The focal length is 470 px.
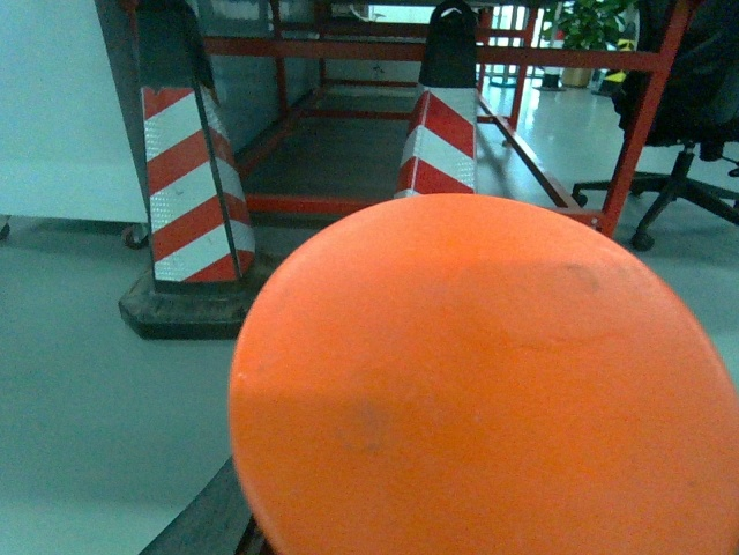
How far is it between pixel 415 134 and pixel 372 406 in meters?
0.956

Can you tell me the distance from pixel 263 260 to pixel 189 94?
0.439 metres

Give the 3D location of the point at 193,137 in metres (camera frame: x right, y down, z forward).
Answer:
(-0.362, -0.294, 0.905)

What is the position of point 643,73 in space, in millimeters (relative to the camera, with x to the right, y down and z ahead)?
(782, -637, 1372)

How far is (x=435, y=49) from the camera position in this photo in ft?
2.947

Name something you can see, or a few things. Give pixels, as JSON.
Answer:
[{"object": "capacitor", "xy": [485, 380]}]

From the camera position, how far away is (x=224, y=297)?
1.049 meters

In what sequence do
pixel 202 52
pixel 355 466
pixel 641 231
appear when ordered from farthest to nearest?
pixel 641 231 → pixel 202 52 → pixel 355 466

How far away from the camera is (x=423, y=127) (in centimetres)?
94.3

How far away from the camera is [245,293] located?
1061 millimetres

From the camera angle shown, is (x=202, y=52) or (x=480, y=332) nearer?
(x=480, y=332)

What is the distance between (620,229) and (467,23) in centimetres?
104.4

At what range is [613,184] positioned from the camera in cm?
131.9

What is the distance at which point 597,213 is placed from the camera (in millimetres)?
1367

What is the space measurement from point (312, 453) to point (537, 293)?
4.5 centimetres

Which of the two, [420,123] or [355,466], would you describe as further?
[420,123]

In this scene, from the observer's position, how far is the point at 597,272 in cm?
8.2

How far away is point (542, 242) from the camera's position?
8.8 centimetres
